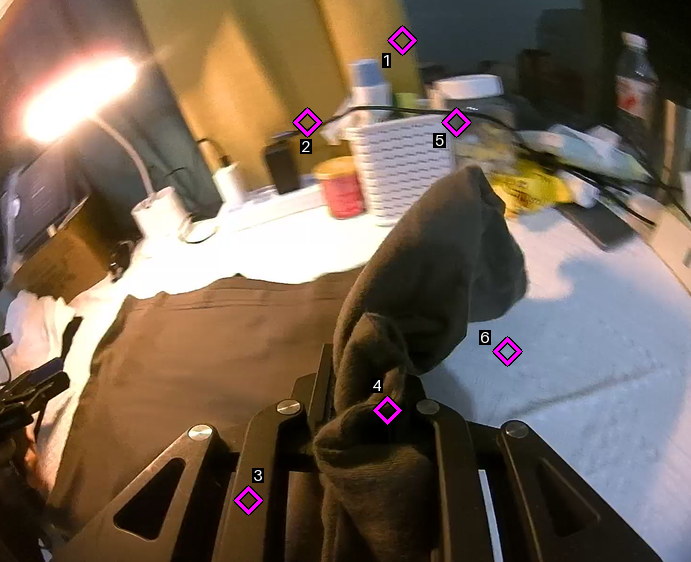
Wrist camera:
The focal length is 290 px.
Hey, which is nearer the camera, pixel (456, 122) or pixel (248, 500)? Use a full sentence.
Between pixel (456, 122) and pixel (248, 500), the lens is nearest to pixel (248, 500).
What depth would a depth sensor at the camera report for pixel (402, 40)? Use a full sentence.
The camera is separated from pixel (402, 40) by 22.8cm.
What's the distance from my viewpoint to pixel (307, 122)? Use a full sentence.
The distance between the lens and pixel (307, 122) is 35.5cm.
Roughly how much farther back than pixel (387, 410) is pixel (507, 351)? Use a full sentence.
The range offset of pixel (507, 351) beyond pixel (387, 410) is 9.6cm.
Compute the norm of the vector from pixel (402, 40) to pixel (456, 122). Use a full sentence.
The distance separating pixel (402, 40) and pixel (456, 122) is roughly 11.5cm.
